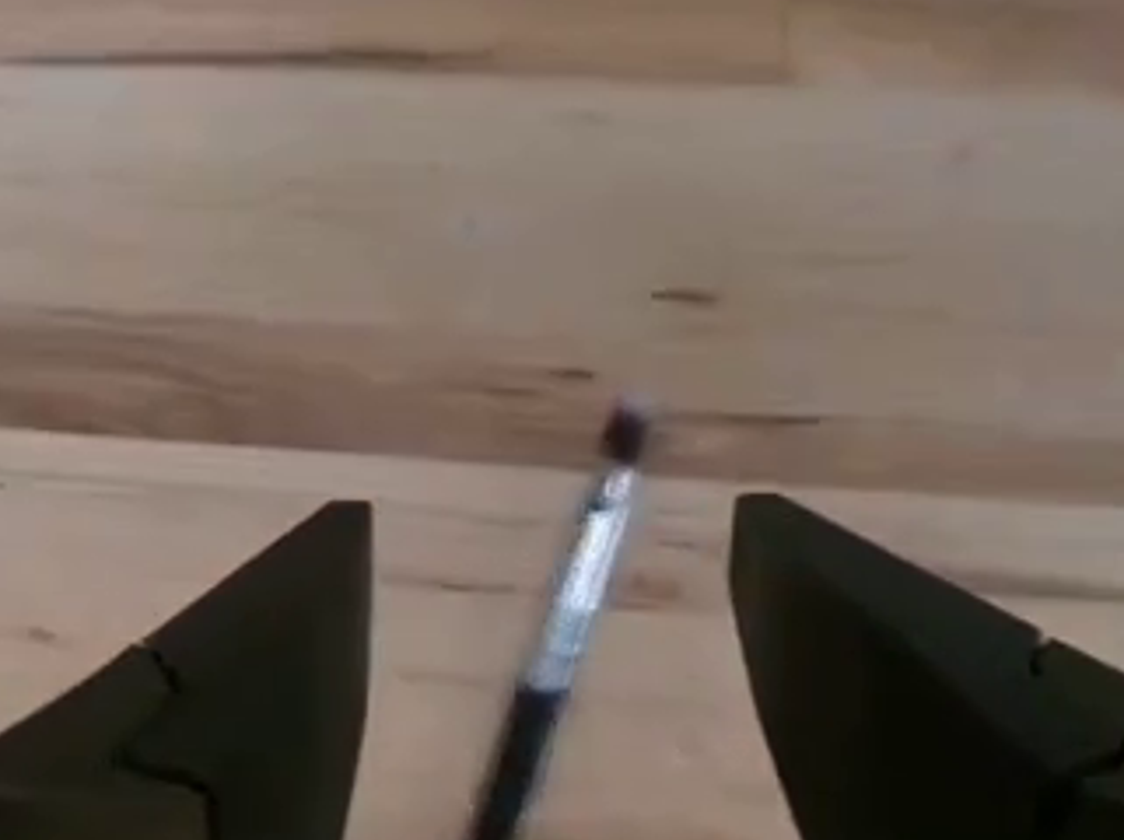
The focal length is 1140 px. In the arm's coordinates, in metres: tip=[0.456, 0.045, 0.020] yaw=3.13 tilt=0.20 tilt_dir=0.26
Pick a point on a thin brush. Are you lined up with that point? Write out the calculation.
Thin brush: at (600, 533)
Where the gripper would land: (589, 432)
Gap right in the picture: about 0.001 m
Gap up in the picture: about -0.013 m
Picture right, in the arm's axes = (cos(yaw), sin(yaw)) = (cos(3.13), sin(3.13)) = (-1.000, 0.012)
Picture up, in the arm's axes = (-sin(yaw), cos(yaw)) = (-0.012, -1.000)
Move = gap right * picture right + gap up * picture up = 0.001 * (-1.000, 0.012) + (-0.013) * (-0.012, -1.000) = (-0.001, 0.013) m
Goal = tip + move = (0.456, 0.045) + (-0.001, 0.013) = (0.455, 0.058) m
Length of the move = sqrt((-0.001)^2 + 0.013^2) = 0.013 m
Lined up (within 0.02 m)? 0.013 < 0.02, so yes
